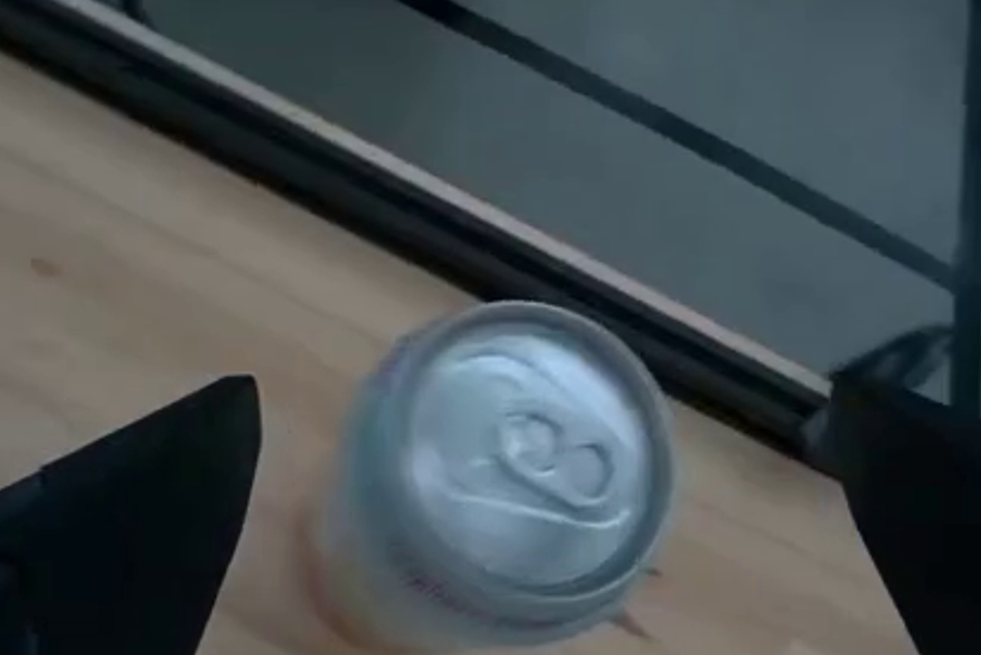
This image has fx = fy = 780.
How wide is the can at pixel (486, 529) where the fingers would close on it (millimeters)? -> I'd put it at 62 mm.
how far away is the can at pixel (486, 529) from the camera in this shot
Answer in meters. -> That's 0.128 m.
